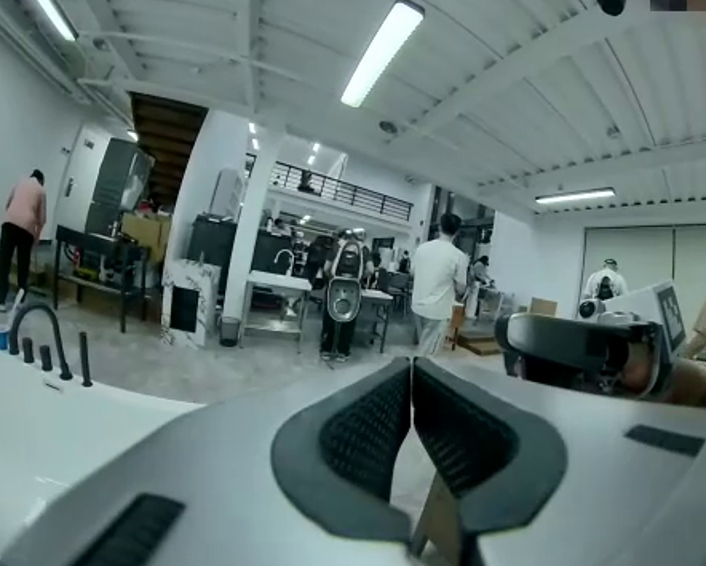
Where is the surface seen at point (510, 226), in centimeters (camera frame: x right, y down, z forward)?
(361.4, -123.7, 470.0)

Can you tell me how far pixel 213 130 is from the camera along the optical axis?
2.770 meters

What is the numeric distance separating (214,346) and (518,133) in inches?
158.68

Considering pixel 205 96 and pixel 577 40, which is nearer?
pixel 577 40

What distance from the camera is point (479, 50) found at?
1.092m

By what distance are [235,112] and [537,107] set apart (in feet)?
11.302

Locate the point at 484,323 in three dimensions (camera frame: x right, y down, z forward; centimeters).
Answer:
(274.3, 95.5, 467.2)

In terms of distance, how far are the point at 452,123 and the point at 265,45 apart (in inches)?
82.14

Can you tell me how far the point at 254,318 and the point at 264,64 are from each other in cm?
267.4

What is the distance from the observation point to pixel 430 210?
5.153 m

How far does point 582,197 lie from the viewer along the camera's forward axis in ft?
6.979

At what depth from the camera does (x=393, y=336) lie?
3718mm

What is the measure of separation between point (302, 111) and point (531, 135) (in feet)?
9.269

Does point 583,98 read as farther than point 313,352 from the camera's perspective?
No

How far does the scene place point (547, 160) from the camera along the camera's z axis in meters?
2.154

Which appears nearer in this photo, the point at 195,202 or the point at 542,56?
the point at 542,56

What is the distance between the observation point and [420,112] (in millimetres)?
2108

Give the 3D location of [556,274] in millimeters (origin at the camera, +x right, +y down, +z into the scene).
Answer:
(4014, -27, 3776)

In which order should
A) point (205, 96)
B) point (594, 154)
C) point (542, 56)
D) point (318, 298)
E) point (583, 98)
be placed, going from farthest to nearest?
point (318, 298) → point (205, 96) → point (594, 154) → point (583, 98) → point (542, 56)

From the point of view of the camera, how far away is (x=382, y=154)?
3164 millimetres

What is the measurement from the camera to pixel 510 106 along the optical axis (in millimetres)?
1541

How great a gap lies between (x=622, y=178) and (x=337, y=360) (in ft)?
14.736

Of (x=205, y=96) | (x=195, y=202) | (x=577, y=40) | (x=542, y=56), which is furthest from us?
(x=195, y=202)
